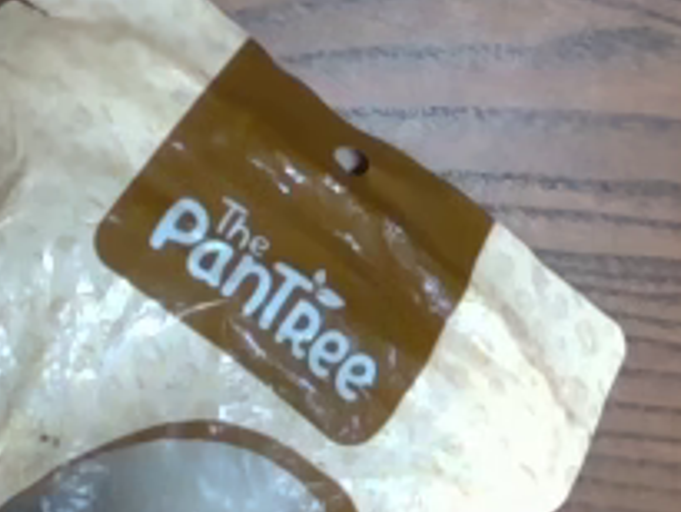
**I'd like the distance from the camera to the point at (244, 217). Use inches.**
Close to 8.3 in.

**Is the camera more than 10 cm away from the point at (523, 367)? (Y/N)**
Y

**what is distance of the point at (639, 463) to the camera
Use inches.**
It's 10.2 in away.

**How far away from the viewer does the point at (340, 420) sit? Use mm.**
About 215 mm.

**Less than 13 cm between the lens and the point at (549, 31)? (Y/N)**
N

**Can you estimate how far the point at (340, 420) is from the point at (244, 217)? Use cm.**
About 4.4 cm.

